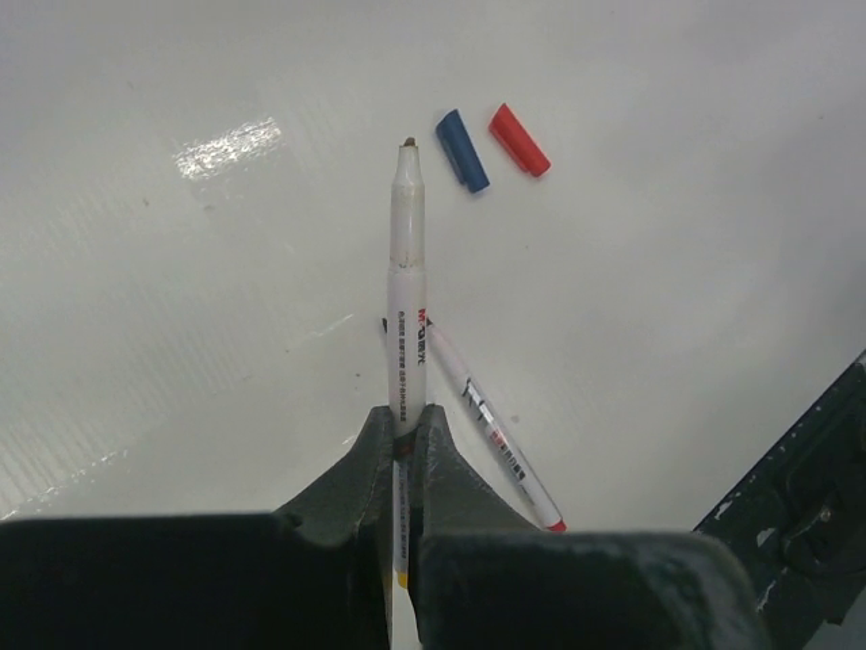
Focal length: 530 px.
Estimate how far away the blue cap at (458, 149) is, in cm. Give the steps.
Actual span ≈ 4.0 cm
Edges: (444, 116), (477, 191)
Span in pixels = √((477 − 444)² + (191 − 116)²) = 82 px
Depth = focal length × actual span / span in pixels = 530 × 4.0 / 82 = 25.9 cm
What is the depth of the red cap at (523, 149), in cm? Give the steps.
Actual span ≈ 4.1 cm
Edges: (495, 114), (543, 174)
Span in pixels = √((543 − 495)² + (174 − 114)²) = 77 px
Depth = focal length × actual span / span in pixels = 530 × 4.1 / 77 = 28.2 cm
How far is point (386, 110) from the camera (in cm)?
26.0
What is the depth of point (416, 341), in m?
0.14
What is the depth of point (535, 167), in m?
0.28
